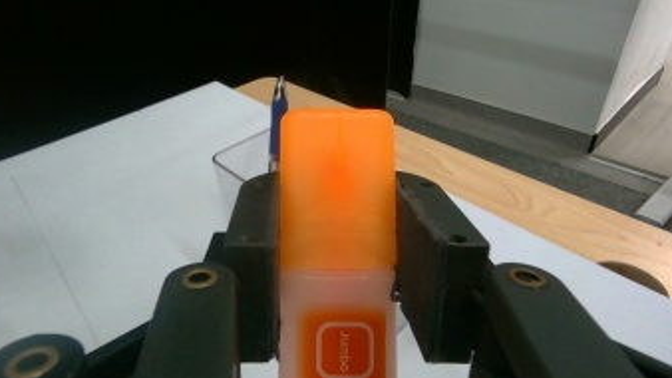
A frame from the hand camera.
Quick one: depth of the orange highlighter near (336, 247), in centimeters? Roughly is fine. approximately 9cm
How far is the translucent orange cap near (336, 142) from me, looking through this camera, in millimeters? approximately 95mm
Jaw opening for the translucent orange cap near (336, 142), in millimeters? approximately 25mm
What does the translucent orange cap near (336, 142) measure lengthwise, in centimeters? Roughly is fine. approximately 3cm
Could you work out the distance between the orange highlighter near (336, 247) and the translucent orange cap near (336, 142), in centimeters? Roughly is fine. approximately 2cm
